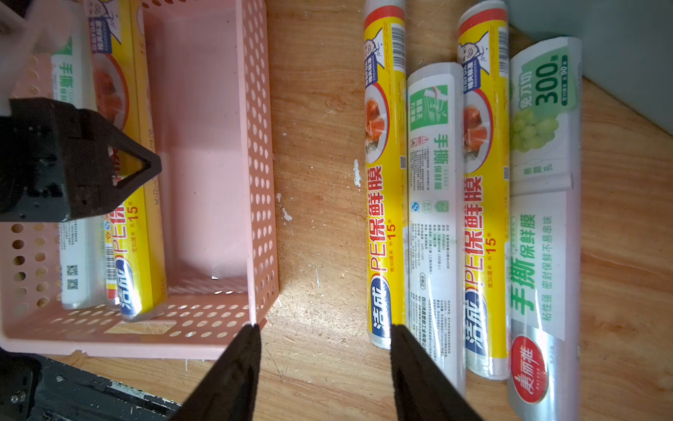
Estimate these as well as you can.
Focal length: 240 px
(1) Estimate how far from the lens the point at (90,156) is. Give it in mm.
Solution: about 162 mm
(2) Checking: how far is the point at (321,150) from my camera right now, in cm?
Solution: about 26.2 cm
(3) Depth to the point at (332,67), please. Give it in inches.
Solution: about 10.2 in
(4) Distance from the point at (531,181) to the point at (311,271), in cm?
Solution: about 22.0 cm
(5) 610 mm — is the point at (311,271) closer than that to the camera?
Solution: yep
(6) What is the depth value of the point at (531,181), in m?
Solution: about 0.199 m
